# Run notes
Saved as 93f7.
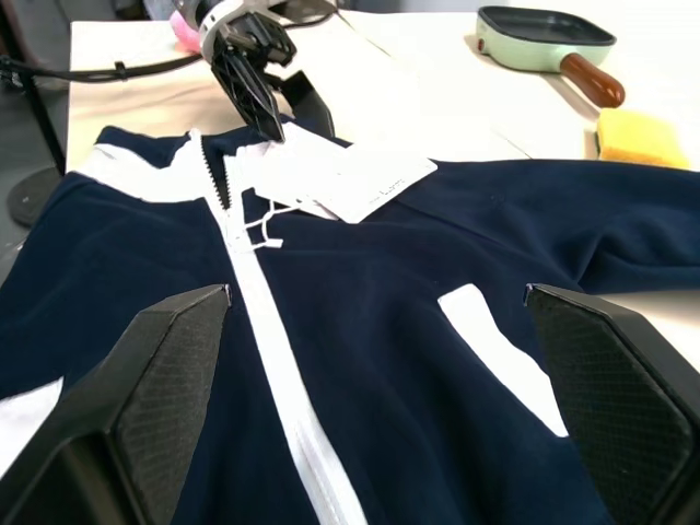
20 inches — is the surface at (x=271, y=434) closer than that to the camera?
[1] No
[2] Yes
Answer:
[2] Yes
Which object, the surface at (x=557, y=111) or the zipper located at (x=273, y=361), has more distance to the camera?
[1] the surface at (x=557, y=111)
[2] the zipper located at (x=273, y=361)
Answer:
[1] the surface at (x=557, y=111)
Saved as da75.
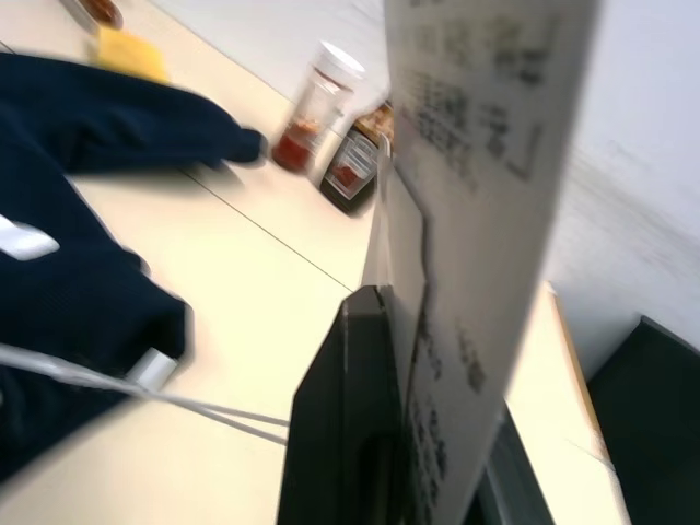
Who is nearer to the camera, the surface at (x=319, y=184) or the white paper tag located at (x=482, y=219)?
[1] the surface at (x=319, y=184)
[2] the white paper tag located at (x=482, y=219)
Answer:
[2] the white paper tag located at (x=482, y=219)
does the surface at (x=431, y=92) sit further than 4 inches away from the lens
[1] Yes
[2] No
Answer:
[2] No
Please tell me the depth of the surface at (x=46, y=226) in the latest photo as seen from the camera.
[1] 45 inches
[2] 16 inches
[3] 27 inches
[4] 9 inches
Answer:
[4] 9 inches
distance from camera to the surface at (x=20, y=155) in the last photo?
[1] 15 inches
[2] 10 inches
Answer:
[2] 10 inches
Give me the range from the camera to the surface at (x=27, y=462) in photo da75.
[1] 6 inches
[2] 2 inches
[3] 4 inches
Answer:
[1] 6 inches
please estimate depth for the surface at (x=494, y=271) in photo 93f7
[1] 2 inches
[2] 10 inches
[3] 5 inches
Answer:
[2] 10 inches
